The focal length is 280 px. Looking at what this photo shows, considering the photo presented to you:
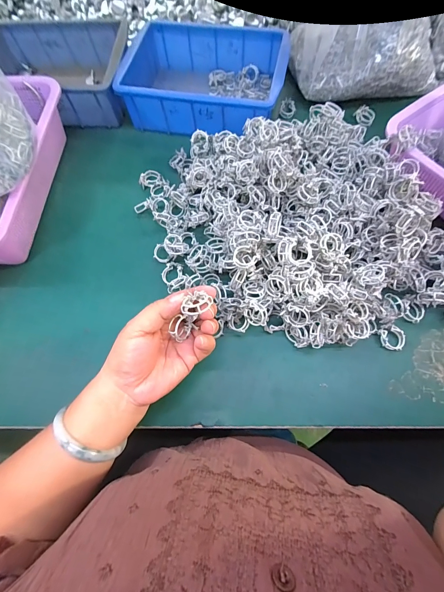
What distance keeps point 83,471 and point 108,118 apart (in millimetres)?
504

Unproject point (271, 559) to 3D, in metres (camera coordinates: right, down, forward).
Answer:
(0.029, 0.152, 0.160)

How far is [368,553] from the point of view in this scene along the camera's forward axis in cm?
16.2

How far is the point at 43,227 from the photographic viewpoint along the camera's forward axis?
40.5 centimetres

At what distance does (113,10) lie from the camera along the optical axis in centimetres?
55.4

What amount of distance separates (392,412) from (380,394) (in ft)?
0.065

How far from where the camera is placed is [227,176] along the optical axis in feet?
1.183

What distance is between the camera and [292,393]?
12.16 inches

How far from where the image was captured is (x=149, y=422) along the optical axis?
0.297 m

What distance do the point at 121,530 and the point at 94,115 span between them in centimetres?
54.6

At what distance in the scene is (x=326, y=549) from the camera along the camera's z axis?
16.5cm

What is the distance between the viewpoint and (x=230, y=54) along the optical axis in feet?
1.552

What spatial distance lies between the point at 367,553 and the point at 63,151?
0.595m

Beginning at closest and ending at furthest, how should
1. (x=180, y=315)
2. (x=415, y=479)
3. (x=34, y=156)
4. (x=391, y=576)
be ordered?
(x=391, y=576) → (x=180, y=315) → (x=34, y=156) → (x=415, y=479)

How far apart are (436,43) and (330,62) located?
194 mm

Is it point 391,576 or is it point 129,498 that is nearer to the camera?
point 391,576

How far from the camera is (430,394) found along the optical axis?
0.994 feet

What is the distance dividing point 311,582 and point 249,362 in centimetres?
18.9

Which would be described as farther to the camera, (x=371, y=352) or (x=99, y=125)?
(x=99, y=125)

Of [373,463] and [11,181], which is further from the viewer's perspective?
[373,463]

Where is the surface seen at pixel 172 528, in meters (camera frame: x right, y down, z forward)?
(-0.030, 0.140, 0.166)

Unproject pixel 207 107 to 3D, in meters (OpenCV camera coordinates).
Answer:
(-0.021, -0.278, 0.409)

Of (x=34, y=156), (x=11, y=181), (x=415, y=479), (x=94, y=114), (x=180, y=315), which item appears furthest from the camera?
(x=94, y=114)
